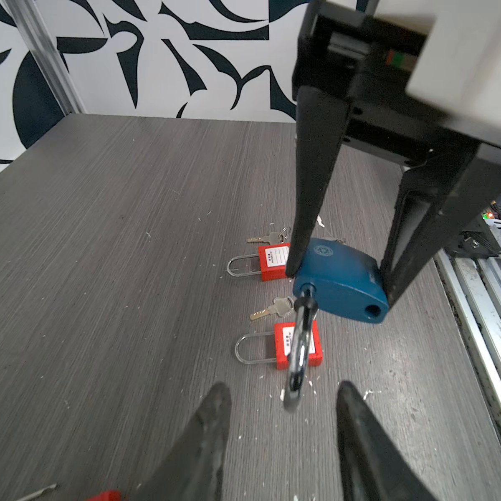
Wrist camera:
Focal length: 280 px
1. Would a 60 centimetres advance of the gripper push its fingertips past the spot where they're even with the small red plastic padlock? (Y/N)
Y
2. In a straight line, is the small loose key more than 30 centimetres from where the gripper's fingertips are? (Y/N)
N
